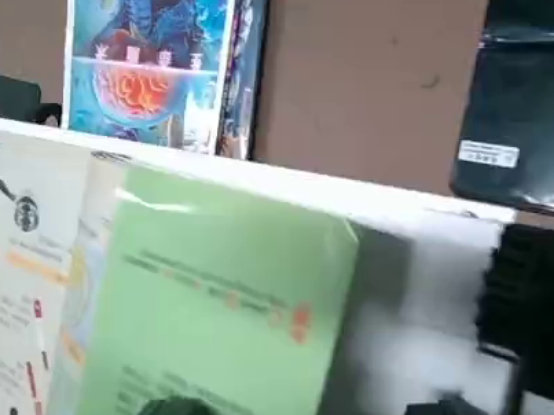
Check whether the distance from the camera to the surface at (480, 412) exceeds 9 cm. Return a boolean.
true

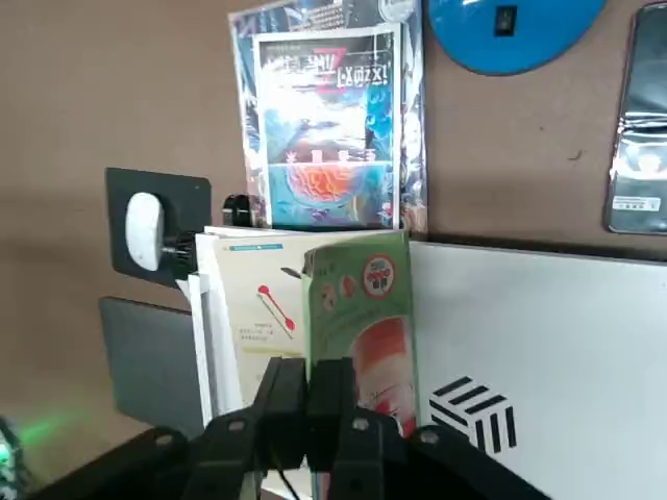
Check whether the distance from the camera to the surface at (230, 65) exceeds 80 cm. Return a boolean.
false

